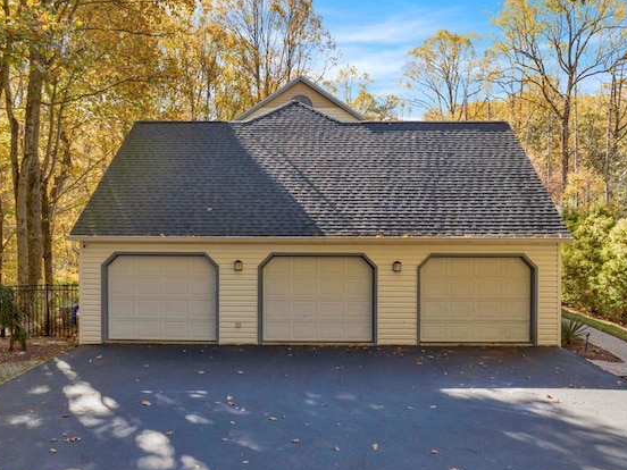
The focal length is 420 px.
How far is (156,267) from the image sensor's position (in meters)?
9.75

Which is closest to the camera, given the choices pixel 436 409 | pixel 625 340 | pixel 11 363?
pixel 436 409

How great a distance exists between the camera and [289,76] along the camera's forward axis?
922 inches

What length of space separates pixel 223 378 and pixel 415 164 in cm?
722

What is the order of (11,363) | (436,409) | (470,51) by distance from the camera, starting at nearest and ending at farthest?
(436,409)
(11,363)
(470,51)

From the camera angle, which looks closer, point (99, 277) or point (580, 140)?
point (99, 277)

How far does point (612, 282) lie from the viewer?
1293 centimetres

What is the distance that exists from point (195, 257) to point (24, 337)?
3.87m

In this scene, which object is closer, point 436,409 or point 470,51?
point 436,409

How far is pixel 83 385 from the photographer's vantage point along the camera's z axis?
23.5 ft

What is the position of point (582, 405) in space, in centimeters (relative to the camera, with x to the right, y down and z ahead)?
(404, 257, 643)

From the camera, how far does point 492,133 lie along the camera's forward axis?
39.8 feet

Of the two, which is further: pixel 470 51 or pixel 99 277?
pixel 470 51

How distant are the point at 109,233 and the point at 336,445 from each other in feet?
23.1

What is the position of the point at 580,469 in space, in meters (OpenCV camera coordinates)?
(2.92, 2.56, 4.68)

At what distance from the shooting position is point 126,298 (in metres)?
9.72

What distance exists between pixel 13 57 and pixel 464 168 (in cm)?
986

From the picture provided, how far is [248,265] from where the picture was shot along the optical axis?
9.68m

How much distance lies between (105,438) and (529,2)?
2386 centimetres

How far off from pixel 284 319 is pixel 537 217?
6271mm

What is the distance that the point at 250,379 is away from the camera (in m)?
7.49

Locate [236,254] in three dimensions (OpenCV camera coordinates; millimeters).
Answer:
(-1752, 451, 9683)

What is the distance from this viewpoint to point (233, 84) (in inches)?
872
